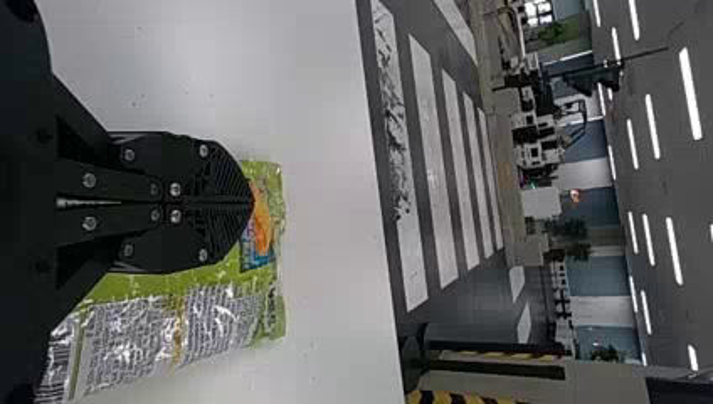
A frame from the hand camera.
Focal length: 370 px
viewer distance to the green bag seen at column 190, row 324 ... 256 millimetres
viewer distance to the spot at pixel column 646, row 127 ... 7494 millimetres
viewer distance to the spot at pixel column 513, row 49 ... 9777 millimetres
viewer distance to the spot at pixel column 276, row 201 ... 341 millimetres
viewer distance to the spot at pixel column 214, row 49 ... 343 millimetres
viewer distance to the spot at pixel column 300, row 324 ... 395 millimetres
